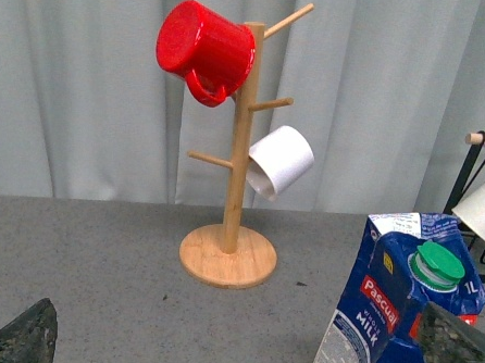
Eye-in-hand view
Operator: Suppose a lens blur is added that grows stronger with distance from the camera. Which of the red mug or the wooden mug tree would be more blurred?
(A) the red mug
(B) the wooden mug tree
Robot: (B) the wooden mug tree
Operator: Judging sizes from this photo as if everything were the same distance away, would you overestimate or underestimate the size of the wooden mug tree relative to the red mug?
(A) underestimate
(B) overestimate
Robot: (A) underestimate
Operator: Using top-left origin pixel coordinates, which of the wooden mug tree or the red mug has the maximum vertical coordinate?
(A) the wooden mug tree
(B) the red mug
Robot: (A) the wooden mug tree
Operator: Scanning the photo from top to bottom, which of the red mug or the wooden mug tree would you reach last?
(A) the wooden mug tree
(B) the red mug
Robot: (A) the wooden mug tree
